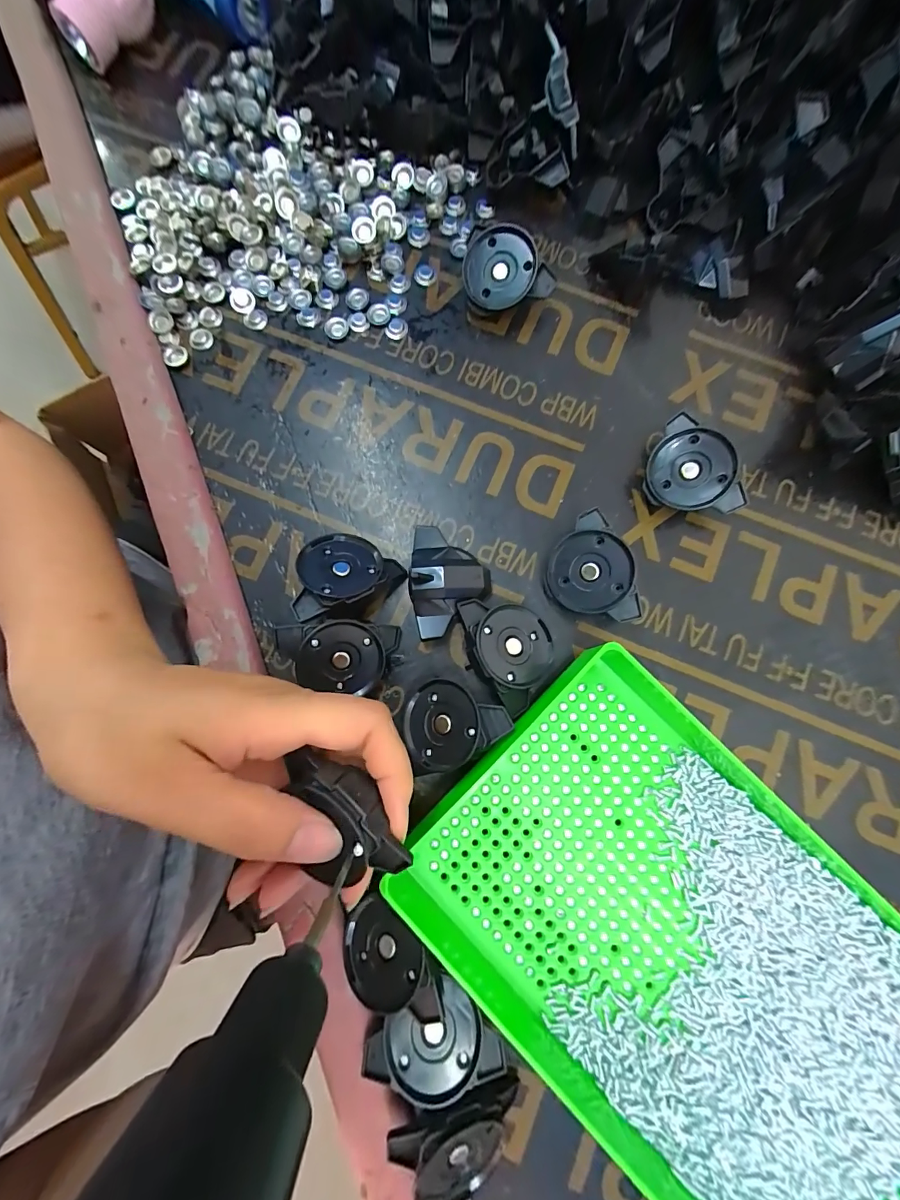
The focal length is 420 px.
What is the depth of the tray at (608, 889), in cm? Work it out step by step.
Edges: (471, 770), (899, 1199)
Physical size ≈ 27.8 cm
Apparent size = √((899 - 471)² + (1199 - 770)²) = 606 px
Distance from the camera = focal length · physical size / apparent size = 420 · 27.8 / 606 = 19.3 cm
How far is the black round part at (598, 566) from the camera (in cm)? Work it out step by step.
Edges: (596, 508), (595, 616)
Physical size ≈ 5.7 cm
Apparent size = √((596 - 595)² + (616 - 508)²) = 108 px
Distance from the camera = focal length · physical size / apparent size = 420 · 5.7 / 108 = 22.2 cm
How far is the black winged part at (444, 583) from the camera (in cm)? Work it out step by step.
Edges: (436, 527), (436, 640)
Physical size ≈ 6.0 cm
Apparent size = 640 - 527 = 113 px
Distance from the camera = focal length · physical size / apparent size = 420 · 6.0 / 113 = 22.3 cm
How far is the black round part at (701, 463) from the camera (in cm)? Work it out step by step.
Edges: (645, 466), (739, 465)
Physical size ≈ 5.2 cm
Apparent size = √((739 - 645)² + (466 - 465)²) = 94 px
Distance from the camera = focal length · physical size / apparent size = 420 · 5.2 / 94 = 23.2 cm
